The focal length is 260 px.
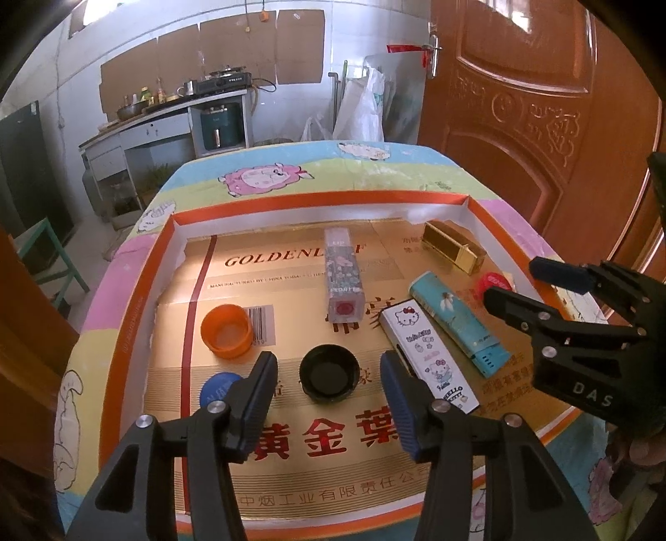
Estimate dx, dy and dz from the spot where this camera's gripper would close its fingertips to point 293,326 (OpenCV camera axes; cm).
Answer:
(-2.2, -1.3, 2.2)

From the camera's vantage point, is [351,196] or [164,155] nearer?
[351,196]

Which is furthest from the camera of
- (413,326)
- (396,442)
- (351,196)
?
(351,196)

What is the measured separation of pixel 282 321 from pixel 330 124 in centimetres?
196.1

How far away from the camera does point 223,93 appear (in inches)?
38.66

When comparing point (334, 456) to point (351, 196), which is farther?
point (351, 196)

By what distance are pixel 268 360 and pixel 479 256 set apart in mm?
170

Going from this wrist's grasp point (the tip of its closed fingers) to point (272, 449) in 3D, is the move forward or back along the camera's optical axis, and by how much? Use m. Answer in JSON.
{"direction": "back", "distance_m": 0.024}

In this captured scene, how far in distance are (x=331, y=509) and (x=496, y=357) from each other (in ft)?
0.410

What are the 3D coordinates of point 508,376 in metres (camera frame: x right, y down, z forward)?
(0.117, 0.056, 0.131)

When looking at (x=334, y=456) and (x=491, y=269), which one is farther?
(x=491, y=269)

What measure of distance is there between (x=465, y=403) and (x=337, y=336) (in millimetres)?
83

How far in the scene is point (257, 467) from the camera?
0.099 m

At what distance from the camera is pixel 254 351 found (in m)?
0.140

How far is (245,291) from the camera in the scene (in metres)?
0.169

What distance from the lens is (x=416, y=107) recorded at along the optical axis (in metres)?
1.106

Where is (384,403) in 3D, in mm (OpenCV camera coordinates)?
(29, 59, 124)

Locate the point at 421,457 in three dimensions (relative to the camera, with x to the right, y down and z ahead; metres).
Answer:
(0.028, 0.051, 0.062)

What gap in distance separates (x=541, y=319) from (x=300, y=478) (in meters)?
0.141

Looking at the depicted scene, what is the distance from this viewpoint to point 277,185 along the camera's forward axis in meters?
0.298

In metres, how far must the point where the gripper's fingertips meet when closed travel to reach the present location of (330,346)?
0.006

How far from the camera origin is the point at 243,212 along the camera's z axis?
207mm

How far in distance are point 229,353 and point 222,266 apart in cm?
8.4

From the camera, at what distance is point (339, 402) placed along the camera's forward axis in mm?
124

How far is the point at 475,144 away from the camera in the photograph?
1.924ft

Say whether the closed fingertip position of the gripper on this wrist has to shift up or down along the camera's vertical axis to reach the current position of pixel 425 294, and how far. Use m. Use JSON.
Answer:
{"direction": "up", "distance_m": 0.032}

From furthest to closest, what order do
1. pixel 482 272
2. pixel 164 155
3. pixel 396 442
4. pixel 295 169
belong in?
1. pixel 164 155
2. pixel 295 169
3. pixel 482 272
4. pixel 396 442
